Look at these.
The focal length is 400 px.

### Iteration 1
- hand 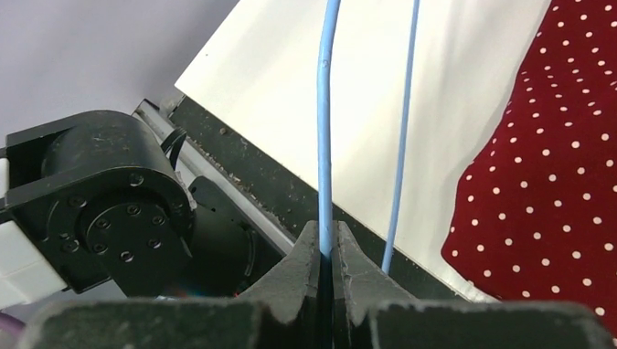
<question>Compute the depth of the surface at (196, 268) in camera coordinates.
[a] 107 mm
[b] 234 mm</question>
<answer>b</answer>
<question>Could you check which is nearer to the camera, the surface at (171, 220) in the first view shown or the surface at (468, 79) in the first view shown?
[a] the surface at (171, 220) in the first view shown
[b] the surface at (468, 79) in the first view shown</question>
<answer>a</answer>

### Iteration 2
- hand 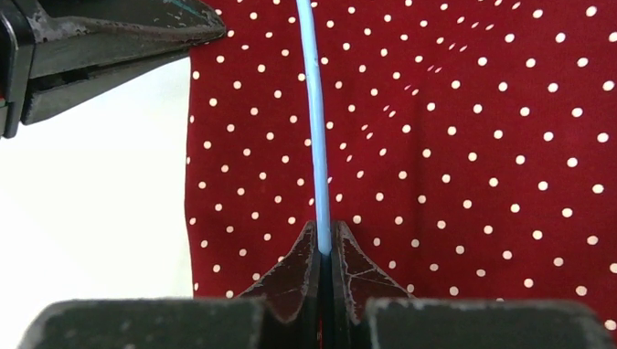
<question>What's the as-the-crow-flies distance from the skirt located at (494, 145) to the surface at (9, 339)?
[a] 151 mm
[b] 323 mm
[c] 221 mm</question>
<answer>b</answer>
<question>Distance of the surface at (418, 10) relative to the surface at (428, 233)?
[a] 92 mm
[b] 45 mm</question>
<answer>a</answer>
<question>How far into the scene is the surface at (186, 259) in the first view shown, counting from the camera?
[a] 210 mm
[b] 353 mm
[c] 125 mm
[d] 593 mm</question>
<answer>a</answer>
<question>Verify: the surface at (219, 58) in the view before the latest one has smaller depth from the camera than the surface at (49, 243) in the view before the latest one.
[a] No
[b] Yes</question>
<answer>a</answer>
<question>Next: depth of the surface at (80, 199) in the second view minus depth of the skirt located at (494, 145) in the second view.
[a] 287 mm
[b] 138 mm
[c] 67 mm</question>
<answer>b</answer>
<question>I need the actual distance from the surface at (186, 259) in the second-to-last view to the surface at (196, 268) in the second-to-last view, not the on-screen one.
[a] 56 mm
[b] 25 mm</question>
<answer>b</answer>
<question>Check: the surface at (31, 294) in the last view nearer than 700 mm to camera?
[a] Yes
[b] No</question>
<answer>a</answer>
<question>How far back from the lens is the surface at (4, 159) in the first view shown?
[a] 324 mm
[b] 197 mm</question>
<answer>b</answer>
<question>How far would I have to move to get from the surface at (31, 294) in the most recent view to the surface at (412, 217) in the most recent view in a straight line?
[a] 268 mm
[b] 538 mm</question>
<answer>a</answer>
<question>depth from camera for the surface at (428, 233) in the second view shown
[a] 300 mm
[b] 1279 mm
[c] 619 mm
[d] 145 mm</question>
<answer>d</answer>
